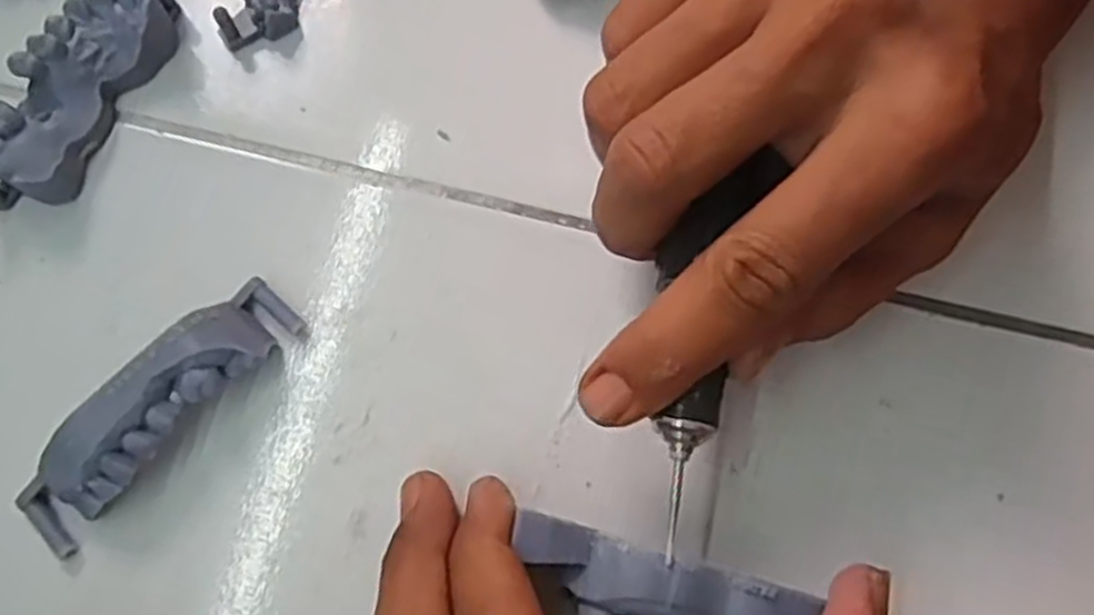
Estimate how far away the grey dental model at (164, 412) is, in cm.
22.6
